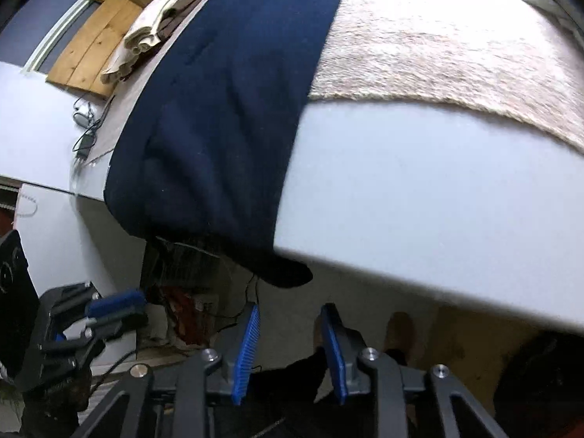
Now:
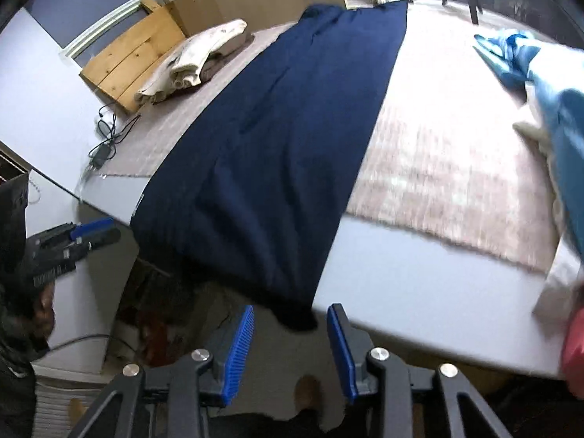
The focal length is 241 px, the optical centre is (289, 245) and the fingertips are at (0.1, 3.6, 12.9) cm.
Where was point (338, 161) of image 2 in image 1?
[292, 47]
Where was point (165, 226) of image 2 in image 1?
[126, 190]
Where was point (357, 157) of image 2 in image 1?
[318, 36]
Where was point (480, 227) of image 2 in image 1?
[525, 94]
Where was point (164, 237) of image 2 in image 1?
[126, 202]
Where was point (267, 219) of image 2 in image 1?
[211, 142]
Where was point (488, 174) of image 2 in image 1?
[512, 32]
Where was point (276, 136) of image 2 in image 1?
[221, 51]
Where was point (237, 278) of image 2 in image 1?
[190, 228]
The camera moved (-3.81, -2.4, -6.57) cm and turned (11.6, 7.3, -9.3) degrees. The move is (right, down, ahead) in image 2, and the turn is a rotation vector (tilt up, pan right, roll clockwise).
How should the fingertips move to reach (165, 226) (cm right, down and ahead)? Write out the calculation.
In image 1: (126, 190)
Lens distortion: too large to triangulate
Estimated depth ≈ 25.0 cm
Right of the camera ≈ -14.2 cm
Down from the camera ≈ -2.1 cm
Offset = (right, down, depth) − fingertips = (-14.2, -2.1, 25.0) − (0.1, 3.6, 12.9) = (-14.3, -5.7, 12.1) cm
Between the fingers? no
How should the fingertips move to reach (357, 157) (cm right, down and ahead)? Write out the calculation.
In image 1: (318, 36)
Lens distortion: too large to triangulate
Estimated depth ≈ 19.5 cm
Right of the camera ≈ 5.9 cm
Down from the camera ≈ -7.7 cm
Offset = (right, down, depth) − fingertips = (5.9, -7.7, 19.5) − (0.1, 3.6, 12.9) = (5.8, -11.3, 6.6) cm
Between the fingers? no
